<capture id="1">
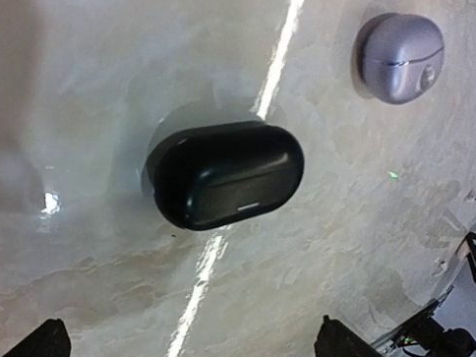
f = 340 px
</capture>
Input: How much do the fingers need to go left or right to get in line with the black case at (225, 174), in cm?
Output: right: 1.2 cm
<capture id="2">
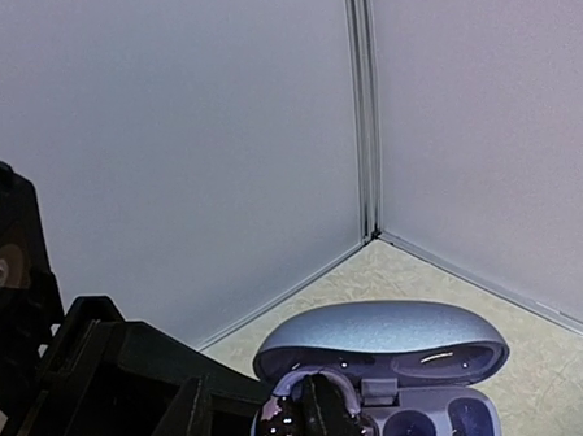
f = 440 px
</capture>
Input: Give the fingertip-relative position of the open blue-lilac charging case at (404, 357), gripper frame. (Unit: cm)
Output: right: 3.5 cm, up: 0.7 cm, forward: 0.4 cm
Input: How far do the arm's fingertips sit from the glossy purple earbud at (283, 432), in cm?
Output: 1.2 cm
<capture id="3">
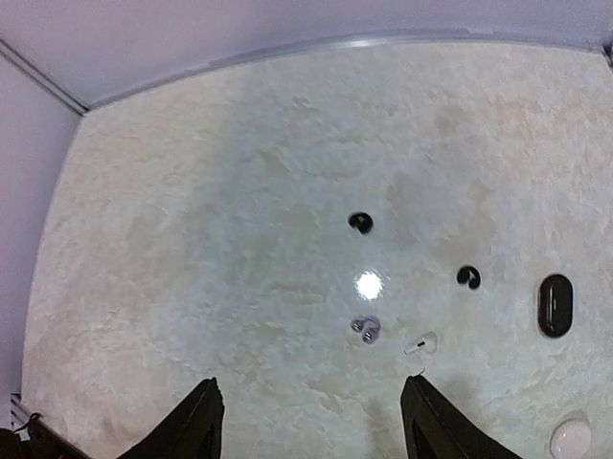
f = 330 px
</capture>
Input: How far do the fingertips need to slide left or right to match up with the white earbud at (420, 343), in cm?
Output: right: 11.6 cm
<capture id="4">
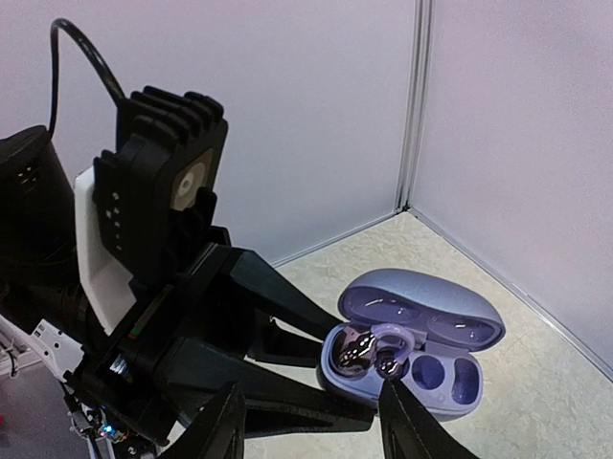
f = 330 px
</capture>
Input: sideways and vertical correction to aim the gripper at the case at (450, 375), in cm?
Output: right: 4.6 cm, up: 0.3 cm
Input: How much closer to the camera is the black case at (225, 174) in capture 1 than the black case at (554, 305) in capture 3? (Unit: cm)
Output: 13.9 cm
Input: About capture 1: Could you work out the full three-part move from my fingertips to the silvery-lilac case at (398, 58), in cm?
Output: right: 10.0 cm, up: 7.9 cm, forward: 8.3 cm
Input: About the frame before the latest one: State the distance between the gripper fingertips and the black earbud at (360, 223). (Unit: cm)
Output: 28.2 cm
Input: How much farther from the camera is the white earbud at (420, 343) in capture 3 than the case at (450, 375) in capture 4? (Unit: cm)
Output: 21.3 cm
